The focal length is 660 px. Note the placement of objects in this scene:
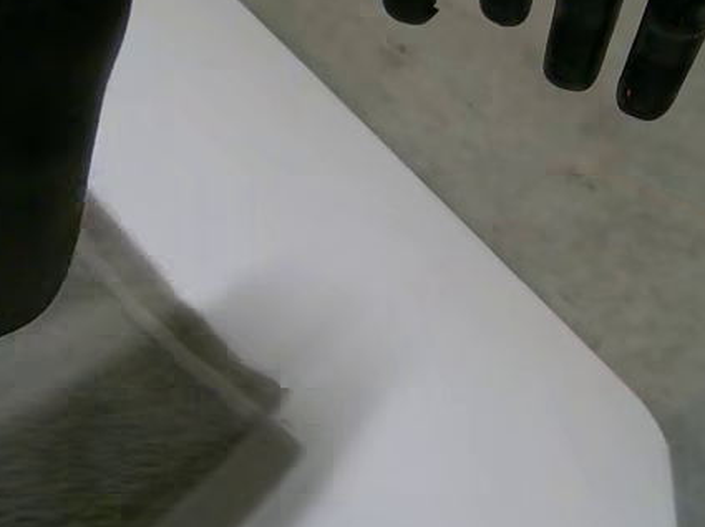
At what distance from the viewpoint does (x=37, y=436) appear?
0.225 meters

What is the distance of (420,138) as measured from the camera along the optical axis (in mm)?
633

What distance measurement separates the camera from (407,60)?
614mm

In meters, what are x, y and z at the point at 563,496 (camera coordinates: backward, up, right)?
(-0.405, -0.146, 0.132)

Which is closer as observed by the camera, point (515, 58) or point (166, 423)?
point (166, 423)

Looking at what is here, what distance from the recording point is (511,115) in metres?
0.593

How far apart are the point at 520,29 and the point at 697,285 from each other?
0.923 ft

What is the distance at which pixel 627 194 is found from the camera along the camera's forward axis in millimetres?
576

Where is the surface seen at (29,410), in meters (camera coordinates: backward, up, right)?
(-0.229, -0.050, -0.111)

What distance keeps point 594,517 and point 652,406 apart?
25.3cm

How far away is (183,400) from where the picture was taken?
27.4 centimetres

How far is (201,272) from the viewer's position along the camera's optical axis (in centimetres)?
33.5

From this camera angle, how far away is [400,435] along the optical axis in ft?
1.128

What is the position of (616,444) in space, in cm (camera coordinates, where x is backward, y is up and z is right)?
(-51.4, -14.5, 21.1)

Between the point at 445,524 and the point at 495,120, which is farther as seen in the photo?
the point at 495,120

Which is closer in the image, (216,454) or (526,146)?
(216,454)

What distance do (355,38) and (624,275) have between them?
0.340 m

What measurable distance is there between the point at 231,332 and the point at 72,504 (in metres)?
0.116

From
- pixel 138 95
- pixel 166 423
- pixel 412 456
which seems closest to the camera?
pixel 166 423

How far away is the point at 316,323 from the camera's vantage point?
1.199 ft

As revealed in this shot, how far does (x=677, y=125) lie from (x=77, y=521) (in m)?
0.532

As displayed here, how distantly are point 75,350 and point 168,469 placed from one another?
59mm

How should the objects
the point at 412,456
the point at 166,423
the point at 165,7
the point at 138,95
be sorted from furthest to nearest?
the point at 165,7 → the point at 138,95 → the point at 412,456 → the point at 166,423
